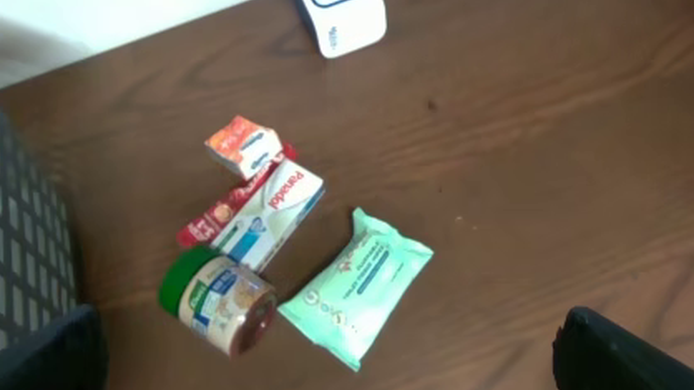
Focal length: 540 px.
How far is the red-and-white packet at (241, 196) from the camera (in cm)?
55.8
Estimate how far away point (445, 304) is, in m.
0.494
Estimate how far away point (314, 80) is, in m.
0.652
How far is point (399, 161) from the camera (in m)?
0.581
